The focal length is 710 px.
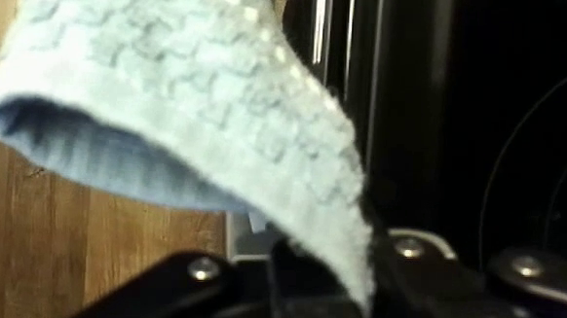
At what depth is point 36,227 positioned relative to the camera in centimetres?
125.7

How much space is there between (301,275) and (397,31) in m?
0.344

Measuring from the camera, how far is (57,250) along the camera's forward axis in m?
1.265

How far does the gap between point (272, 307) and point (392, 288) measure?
0.025m

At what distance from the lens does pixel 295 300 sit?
4.21 inches

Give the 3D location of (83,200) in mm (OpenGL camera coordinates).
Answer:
(-365, -76, -1268)

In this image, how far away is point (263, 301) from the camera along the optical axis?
0.123 meters

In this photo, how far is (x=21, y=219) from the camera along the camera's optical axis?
4.109 ft

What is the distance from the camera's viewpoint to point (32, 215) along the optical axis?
1.255 meters

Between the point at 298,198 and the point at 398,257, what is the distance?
0.85 inches

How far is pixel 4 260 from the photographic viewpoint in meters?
1.251

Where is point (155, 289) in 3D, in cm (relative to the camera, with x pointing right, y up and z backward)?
(-2.1, -2.1, -11.4)

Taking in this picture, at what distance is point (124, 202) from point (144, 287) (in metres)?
1.196

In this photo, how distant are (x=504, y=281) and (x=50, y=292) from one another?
1251mm

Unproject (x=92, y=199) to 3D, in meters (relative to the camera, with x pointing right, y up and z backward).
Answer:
(-0.349, -0.075, -1.270)

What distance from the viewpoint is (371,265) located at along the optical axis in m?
0.134

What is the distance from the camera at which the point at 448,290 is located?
11.7 centimetres
